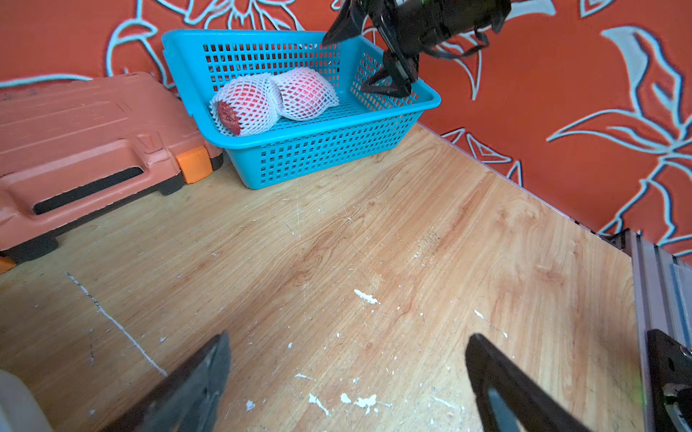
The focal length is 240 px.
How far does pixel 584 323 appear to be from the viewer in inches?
12.26

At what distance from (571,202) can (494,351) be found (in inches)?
23.31

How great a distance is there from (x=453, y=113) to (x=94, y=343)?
0.661 metres

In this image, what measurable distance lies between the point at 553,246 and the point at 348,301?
1.145 ft

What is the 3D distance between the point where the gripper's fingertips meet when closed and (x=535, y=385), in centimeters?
5.9

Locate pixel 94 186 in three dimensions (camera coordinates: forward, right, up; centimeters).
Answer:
(26.1, -27.6, 2.2)

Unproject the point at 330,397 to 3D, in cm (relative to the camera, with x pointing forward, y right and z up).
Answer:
(21.3, -1.7, -15.6)

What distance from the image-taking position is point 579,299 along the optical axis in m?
0.333

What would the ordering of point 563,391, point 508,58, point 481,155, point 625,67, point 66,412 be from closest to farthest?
point 66,412 → point 563,391 → point 625,67 → point 508,58 → point 481,155

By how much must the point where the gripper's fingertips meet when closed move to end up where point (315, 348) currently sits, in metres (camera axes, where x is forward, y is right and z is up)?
(0.138, -0.034, -0.076)

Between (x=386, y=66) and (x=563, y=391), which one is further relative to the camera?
(x=386, y=66)

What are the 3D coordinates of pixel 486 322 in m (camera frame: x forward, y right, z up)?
(0.286, 0.160, -0.125)

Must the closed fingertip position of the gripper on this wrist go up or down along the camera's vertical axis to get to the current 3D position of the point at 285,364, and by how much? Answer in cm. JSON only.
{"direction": "down", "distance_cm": 8.2}

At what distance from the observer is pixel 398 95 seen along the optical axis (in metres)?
0.389

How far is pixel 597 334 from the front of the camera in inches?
12.02

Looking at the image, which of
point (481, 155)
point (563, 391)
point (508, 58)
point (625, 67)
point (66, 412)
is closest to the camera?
point (66, 412)

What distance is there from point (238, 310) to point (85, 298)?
0.133 metres

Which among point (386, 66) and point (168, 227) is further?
point (386, 66)

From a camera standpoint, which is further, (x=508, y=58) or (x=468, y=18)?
(x=508, y=58)

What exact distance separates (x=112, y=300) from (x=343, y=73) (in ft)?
1.657

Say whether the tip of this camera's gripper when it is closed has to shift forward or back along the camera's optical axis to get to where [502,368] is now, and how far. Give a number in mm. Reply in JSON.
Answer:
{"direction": "back", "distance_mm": 20}

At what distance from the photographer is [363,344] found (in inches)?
9.61

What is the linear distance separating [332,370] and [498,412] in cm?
17.8

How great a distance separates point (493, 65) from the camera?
0.476 metres

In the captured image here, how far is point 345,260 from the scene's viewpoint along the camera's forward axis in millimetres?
298

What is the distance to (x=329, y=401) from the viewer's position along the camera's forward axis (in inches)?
8.30

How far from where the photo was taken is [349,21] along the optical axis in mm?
312
